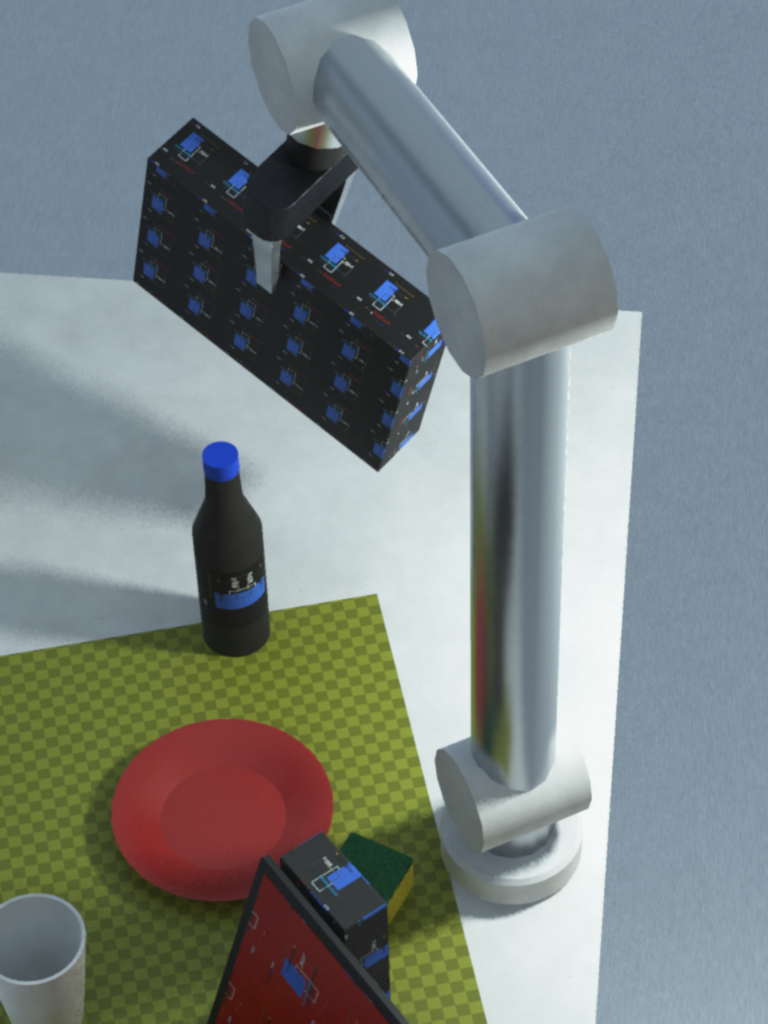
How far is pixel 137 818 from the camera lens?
232.9 centimetres

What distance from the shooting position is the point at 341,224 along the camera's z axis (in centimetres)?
389.1

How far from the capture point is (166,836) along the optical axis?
2326 mm

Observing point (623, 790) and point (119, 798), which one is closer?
point (119, 798)

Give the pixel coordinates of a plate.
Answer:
(218, 806)

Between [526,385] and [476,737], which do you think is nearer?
[526,385]

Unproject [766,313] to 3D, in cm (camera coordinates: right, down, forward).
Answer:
(51.5, -26.7, 375.9)

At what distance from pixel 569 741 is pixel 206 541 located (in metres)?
0.36

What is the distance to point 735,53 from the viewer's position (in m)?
4.12

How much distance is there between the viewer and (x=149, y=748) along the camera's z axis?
236.9 cm

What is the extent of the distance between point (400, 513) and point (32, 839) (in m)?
0.47

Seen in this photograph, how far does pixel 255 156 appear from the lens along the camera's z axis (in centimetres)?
398.9

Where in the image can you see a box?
[318, 311]

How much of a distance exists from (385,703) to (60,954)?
381 mm

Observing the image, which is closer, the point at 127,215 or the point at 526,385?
the point at 526,385

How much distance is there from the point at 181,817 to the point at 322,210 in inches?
20.44

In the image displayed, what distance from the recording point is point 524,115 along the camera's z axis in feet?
13.24

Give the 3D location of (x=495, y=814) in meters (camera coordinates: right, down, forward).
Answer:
(0.088, 0.238, 2.195)

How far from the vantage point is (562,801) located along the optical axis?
2217 millimetres
